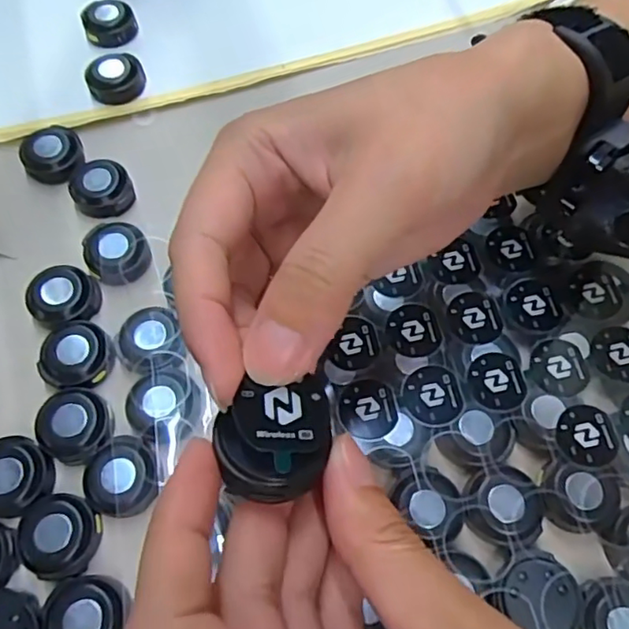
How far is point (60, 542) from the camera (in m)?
0.216
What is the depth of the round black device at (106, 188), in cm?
28.7
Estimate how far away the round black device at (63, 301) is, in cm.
26.0
